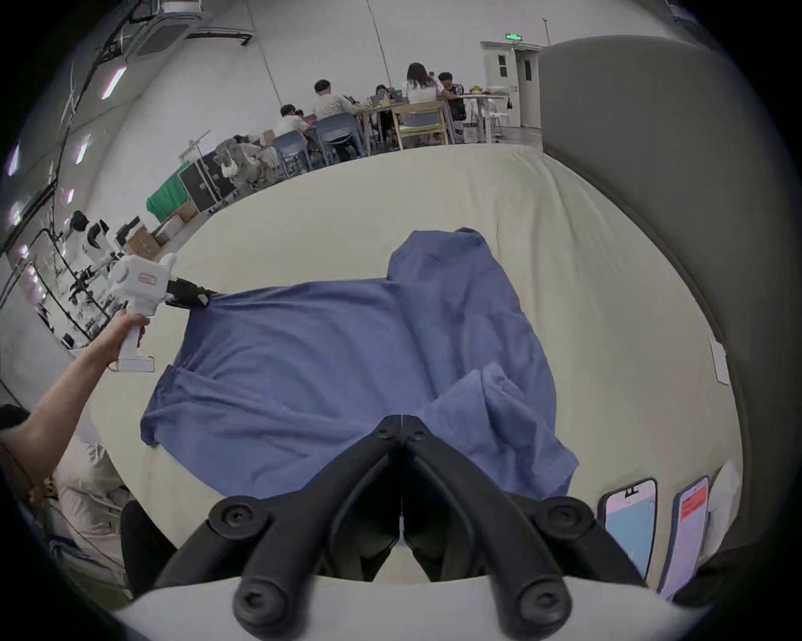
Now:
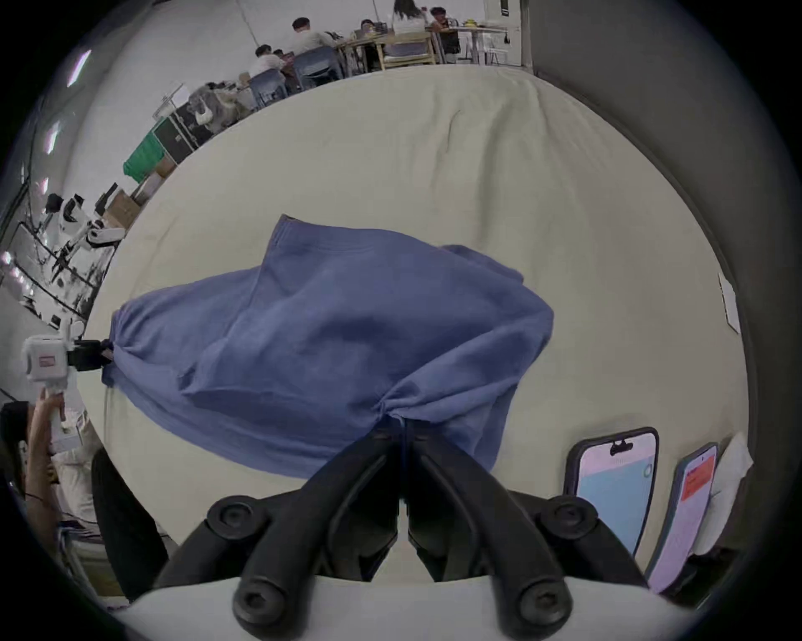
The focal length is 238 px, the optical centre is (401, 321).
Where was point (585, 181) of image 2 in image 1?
[604, 293]
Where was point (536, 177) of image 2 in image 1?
[569, 298]
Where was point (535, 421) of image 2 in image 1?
[574, 485]
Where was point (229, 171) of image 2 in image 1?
[282, 253]
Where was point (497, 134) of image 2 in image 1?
[534, 250]
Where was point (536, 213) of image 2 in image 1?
[571, 336]
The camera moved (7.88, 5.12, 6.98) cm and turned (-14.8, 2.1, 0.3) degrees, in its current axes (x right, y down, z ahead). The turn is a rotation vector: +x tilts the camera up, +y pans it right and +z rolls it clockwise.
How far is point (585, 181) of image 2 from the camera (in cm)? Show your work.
Same point in image 1: (604, 293)
Lens distortion: too large to triangulate
Estimated depth: about 19.3 cm
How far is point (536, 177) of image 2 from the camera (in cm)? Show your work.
Same point in image 1: (569, 298)
Lens distortion: too large to triangulate
Estimated depth: about 20.1 cm
